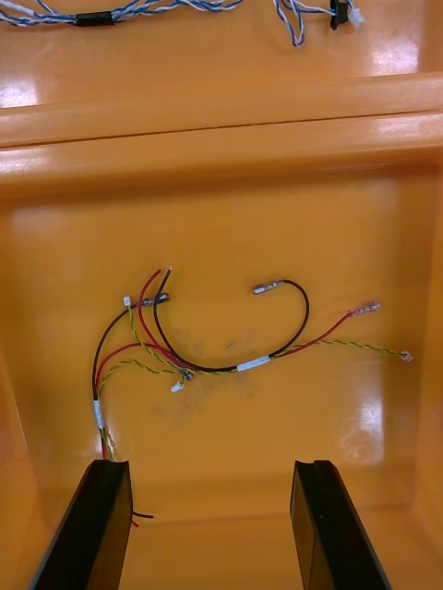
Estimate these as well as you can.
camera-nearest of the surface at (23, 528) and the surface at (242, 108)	The surface at (242, 108).
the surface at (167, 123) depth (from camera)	6.2 in.
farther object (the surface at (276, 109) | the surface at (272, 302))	The surface at (272, 302).
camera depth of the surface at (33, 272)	9.4 in.
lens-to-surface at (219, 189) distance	8.9 in.
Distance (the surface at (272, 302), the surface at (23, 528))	9.8 in.
